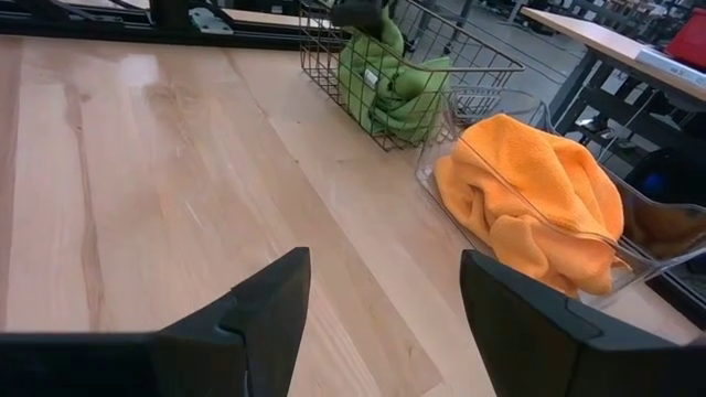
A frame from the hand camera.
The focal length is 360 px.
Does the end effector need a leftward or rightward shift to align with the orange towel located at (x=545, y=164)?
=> Right, judging by the image.
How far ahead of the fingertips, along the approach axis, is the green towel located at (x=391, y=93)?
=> The green towel located at (x=391, y=93) is 37.6 centimetres ahead.
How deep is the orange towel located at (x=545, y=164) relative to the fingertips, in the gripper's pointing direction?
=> The orange towel located at (x=545, y=164) is 22.4 centimetres ahead.
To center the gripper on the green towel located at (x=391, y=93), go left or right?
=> Right.
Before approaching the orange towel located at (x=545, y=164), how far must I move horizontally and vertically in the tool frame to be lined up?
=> The in-plane displacement from the gripper axis to the orange towel located at (x=545, y=164) amounts to 16.5 centimetres to the right and 2.9 centimetres down.
